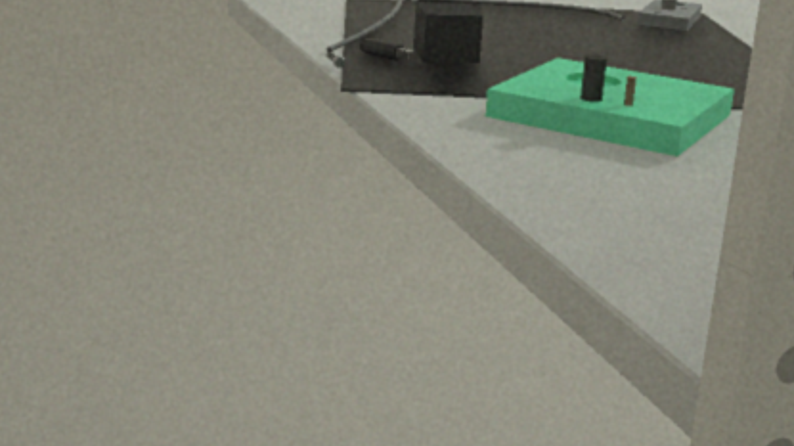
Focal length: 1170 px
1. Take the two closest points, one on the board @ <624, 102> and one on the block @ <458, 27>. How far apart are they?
7.5 cm
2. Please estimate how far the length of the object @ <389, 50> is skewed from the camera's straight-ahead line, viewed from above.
53°
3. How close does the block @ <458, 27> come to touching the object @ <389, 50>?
0.8 cm
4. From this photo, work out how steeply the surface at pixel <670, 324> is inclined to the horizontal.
0°
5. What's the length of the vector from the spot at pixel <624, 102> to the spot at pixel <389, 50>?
23.3 cm
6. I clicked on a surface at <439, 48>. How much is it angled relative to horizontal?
90°
